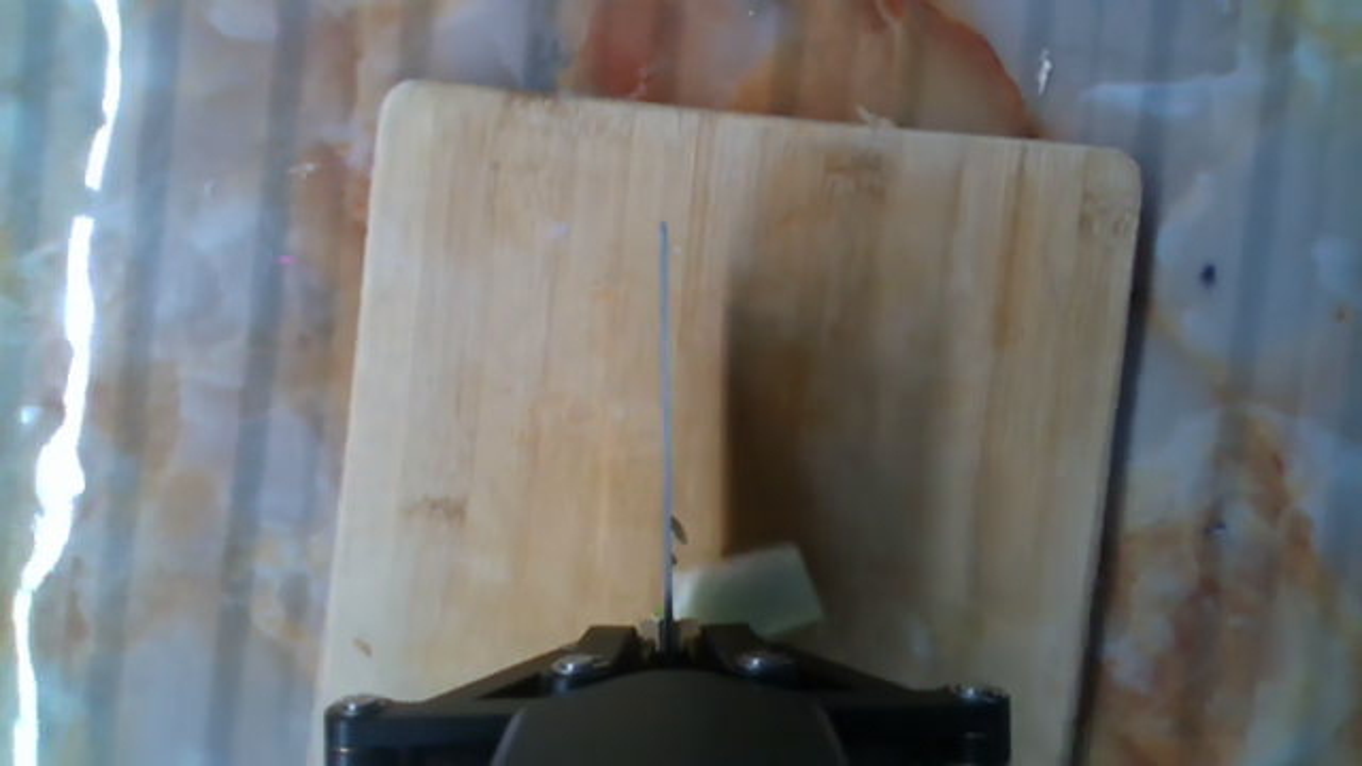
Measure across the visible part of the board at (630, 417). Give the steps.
True span ≈ 23.6 cm
Edge pixels: (353, 391), (1105, 463)
Span in the image = sqrt((1105 - 353)^2 + (463 - 391)^2) = 755 px
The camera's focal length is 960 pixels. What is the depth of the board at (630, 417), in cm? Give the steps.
Distance from the camera = focal length * true span / span in the image = 960 * 23.6 / 755 = 30.0 cm
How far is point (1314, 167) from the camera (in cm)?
31.8
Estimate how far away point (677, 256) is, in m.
0.299
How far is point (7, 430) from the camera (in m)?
0.317
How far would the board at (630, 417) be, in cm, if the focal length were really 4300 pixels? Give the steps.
Distance from the camera = focal length * true span / span in the image = 4300 * 23.6 / 755 = 134.4 cm
